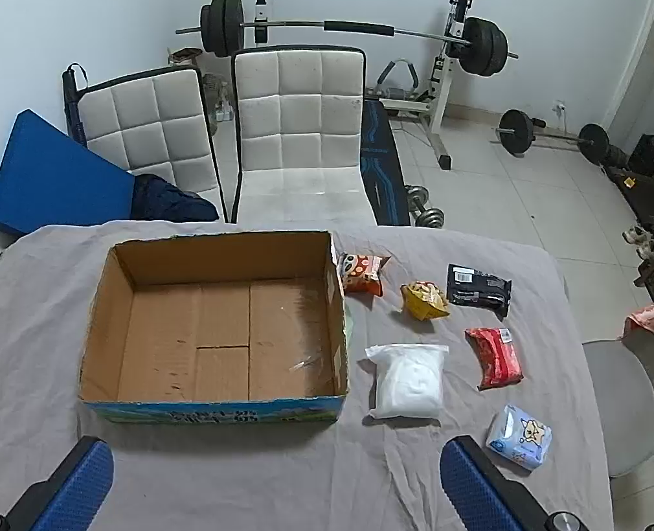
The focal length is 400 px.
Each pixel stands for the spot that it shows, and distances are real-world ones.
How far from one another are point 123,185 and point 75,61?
47.7cm

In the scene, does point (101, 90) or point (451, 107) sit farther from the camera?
point (451, 107)

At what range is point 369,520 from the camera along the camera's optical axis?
39.1 cm

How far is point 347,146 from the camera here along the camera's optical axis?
1108 millimetres

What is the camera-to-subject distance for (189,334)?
1.672 feet

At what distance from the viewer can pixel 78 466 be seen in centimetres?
7.5

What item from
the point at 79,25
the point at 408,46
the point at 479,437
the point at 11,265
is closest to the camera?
the point at 479,437

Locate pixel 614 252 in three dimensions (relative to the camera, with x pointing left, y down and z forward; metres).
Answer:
(-1.669, -0.141, 1.868)

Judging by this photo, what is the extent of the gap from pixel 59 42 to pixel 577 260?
2312mm

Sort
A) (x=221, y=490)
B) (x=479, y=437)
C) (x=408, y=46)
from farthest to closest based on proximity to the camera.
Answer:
(x=408, y=46) > (x=479, y=437) > (x=221, y=490)

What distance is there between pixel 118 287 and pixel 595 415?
0.74m

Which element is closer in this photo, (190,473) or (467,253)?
(190,473)

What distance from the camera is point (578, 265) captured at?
1742 millimetres

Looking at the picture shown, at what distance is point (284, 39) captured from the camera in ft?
5.94

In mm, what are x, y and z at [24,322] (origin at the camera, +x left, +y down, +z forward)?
(461, 73, 479)

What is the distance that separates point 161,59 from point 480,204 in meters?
1.76

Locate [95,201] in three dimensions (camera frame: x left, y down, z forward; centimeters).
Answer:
(58.1, -18.4, 88.9)

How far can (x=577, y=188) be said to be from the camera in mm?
2177

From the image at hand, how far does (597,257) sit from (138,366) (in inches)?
86.55

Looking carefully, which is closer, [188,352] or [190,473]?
[190,473]

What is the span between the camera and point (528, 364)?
53.6 centimetres

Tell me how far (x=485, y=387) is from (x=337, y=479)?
24.2 centimetres

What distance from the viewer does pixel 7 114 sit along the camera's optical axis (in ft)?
2.12
